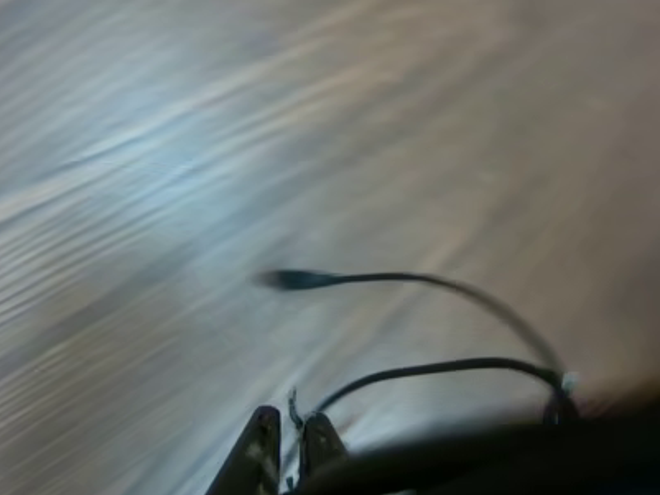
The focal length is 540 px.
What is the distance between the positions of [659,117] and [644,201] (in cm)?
6.7

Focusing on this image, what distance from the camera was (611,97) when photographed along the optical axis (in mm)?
406

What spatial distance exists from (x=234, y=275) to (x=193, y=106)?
10.1 centimetres

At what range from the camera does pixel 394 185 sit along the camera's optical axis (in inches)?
13.68

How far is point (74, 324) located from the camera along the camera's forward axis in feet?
0.932

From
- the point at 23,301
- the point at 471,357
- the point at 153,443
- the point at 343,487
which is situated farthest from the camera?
the point at 471,357

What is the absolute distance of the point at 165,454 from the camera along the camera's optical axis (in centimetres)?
29.9

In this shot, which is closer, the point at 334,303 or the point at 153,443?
the point at 153,443

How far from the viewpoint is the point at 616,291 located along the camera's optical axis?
40.5 centimetres

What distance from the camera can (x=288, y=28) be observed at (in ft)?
1.068

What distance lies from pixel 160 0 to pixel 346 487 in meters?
0.307

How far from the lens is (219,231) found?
311 mm

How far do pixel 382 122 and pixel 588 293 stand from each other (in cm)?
19.8

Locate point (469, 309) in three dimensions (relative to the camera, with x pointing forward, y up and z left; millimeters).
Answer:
(365, -42, -93)

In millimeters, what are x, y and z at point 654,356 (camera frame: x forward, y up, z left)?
(416, -82, -245)

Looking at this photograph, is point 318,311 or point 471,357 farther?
point 471,357

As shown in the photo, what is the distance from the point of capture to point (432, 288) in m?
0.356

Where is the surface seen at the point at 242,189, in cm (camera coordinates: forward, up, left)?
(31.5, 3.4, 5.2)

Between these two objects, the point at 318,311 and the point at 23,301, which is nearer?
the point at 23,301

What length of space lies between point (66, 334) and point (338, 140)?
194mm

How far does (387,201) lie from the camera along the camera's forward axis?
34.6 centimetres

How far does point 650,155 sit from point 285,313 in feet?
1.005

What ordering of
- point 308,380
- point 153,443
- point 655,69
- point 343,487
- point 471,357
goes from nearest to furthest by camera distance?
point 343,487 < point 153,443 < point 308,380 < point 471,357 < point 655,69
